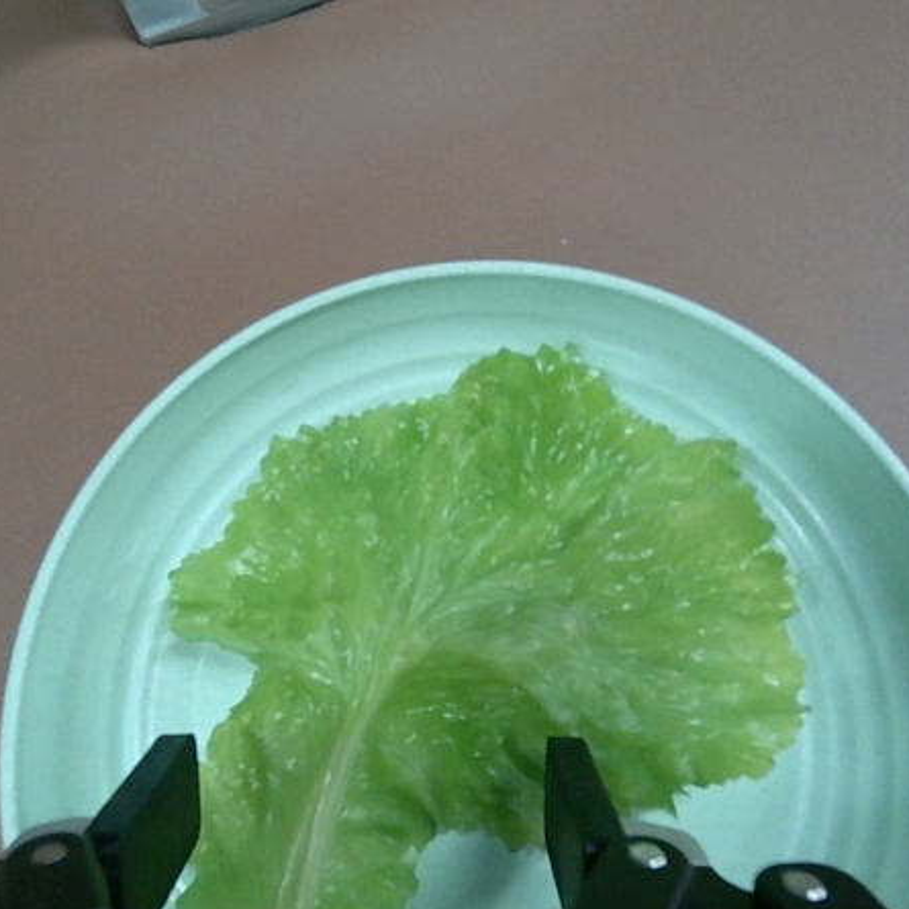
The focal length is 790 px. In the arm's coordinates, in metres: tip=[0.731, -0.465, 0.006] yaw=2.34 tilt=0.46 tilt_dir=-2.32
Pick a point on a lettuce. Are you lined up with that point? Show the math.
Lettuce: pixel (468, 572)
Going straight down, the gripper lands at: (369, 798)
Error right in the image ≈ 0.022 m
Error up in the image ≈ 0.044 m
Image right, in the arm's axes = (cos(yaw), sin(yaw)) = (cos(2.34), sin(2.34)) = (-0.696, 0.718)
Image up, in the arm's axes = (-sin(yaw), cos(yaw)) = (-0.718, -0.696)
Move = error right × image right + error up × image up = 0.022 × (-0.696, 0.718) + 0.044 × (-0.718, -0.696) = (-0.047, -0.015) m
Goal = tip + move = (0.731, -0.465) + (-0.047, -0.015) = (0.684, -0.480) m
Distance to move = √((-0.047)² + (-0.015)²) = 0.049 m
Lined up (within 0.02 m)? 0.049 ≥ 0.02, so no
